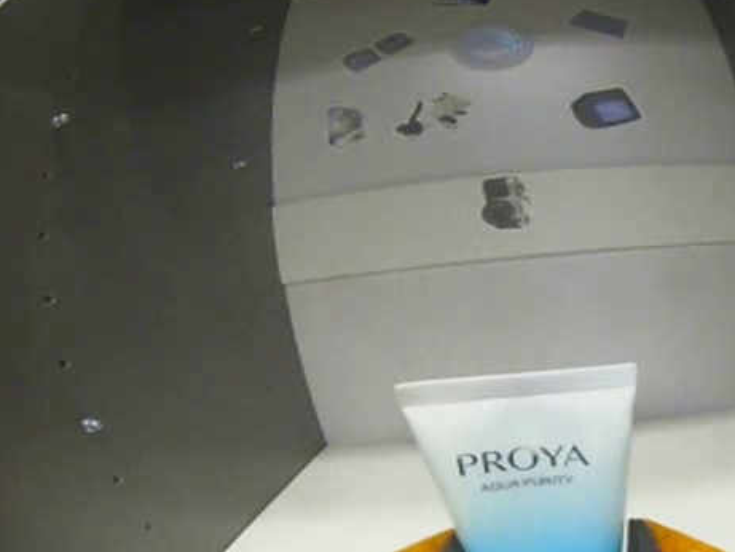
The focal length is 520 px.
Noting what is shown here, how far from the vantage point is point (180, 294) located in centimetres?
29.1

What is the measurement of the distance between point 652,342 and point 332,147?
31.0 cm

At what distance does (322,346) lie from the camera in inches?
16.22

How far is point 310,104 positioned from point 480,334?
0.268 meters

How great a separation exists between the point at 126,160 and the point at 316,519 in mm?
256

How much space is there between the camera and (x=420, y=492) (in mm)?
295

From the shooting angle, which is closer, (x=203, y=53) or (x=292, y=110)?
(x=203, y=53)

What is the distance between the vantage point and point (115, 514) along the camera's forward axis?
0.193 meters

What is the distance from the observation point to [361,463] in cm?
36.1

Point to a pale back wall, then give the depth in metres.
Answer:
[534, 318], 0.367 metres

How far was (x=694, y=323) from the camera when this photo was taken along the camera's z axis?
33.0 cm

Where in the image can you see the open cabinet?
(42, 289)

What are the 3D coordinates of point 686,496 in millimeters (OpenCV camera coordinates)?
(159, 131, 209)

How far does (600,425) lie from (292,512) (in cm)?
25.3

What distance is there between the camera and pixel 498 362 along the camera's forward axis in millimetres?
373

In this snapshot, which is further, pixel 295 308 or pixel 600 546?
pixel 295 308

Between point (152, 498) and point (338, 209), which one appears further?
point (338, 209)

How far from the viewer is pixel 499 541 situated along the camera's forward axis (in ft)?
0.363

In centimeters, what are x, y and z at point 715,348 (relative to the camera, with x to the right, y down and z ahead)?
(25.8, 5.7, 32.5)

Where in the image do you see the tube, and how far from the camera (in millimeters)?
[533, 511], 106 millimeters
